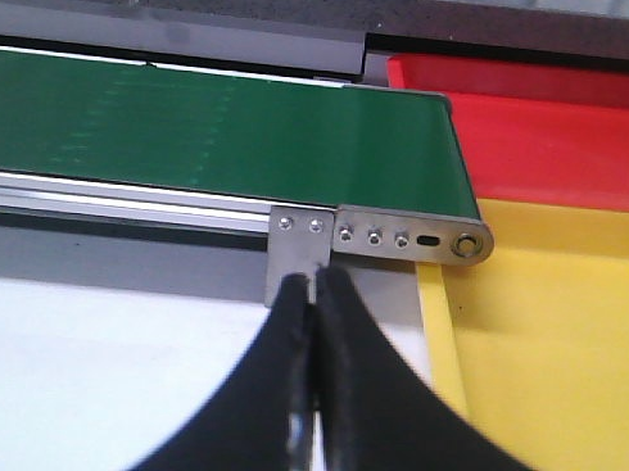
How far forward along the gripper's axis does the yellow tray located at (x=577, y=343) sit relative to the gripper's fingertips?
a) 698 mm
b) 453 mm
c) 294 mm
d) 190 mm
Answer: d) 190 mm
Self-check: in my camera frame, up or down to aim at the yellow tray located at (x=577, y=343)?
a) down
b) up
Answer: a) down
Is the yellow tray located at (x=577, y=343) leftward or rightward of the gripper?
a) left
b) right
Answer: b) right
